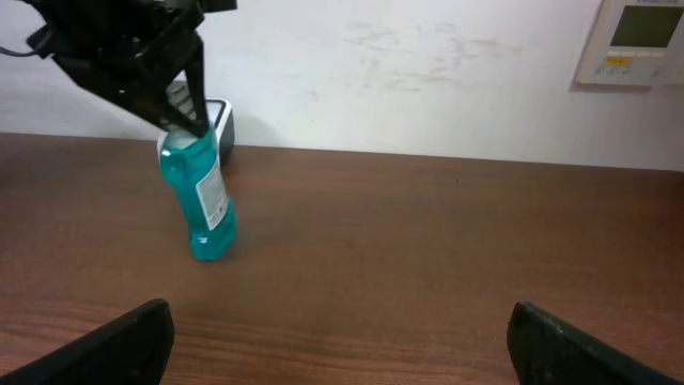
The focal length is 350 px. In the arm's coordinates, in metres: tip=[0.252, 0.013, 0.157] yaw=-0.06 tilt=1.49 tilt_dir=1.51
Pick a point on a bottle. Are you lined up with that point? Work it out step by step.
Bottle: at (188, 154)
Where the gripper would land, going straight down: below the image
Gap right in the image ≈ -0.125 m
Gap up in the image ≈ 0.201 m
Image right, in the arm's axes = (cos(yaw), sin(yaw)) = (cos(-0.06), sin(-0.06)) = (0.998, -0.060)
Image up, in the arm's axes = (-sin(yaw), cos(yaw)) = (0.060, 0.998)
Move = gap right · image right + gap up · image up = -0.125 · (0.998, -0.060) + 0.201 · (0.060, 0.998) = (-0.113, 0.208) m
New position = tip + move = (0.252, 0.013) + (-0.113, 0.208) = (0.139, 0.221) m
Length of the move = √((-0.113)² + 0.208²) = 0.237 m
Lined up (within 0.02 m)? 0.237 ≥ 0.02, so no
